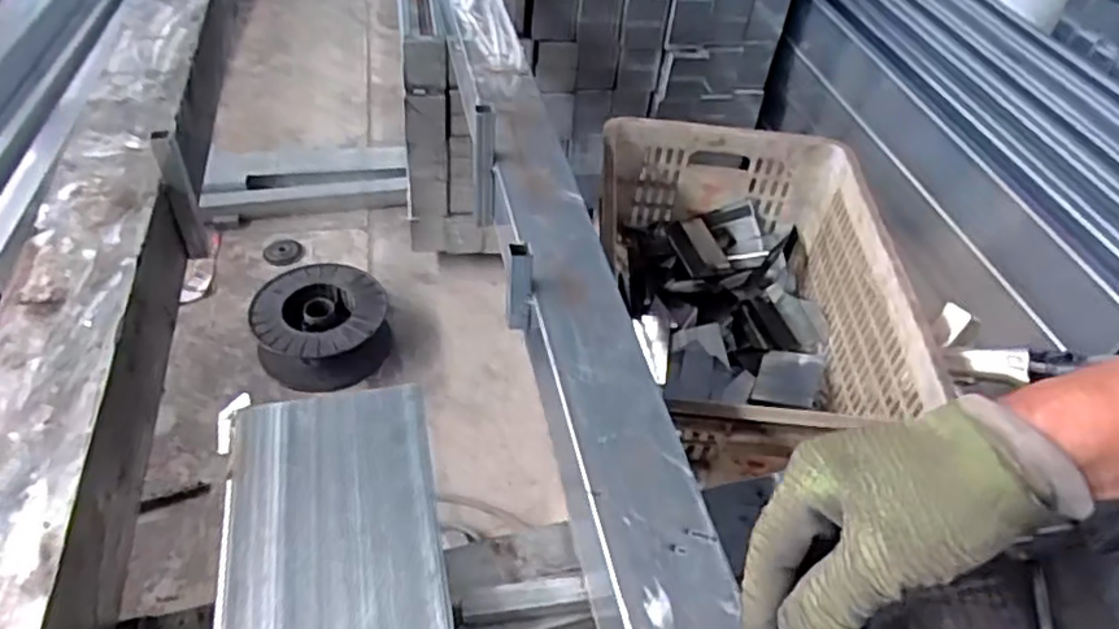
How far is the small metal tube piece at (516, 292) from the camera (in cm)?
66.1
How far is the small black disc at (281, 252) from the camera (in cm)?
174.6
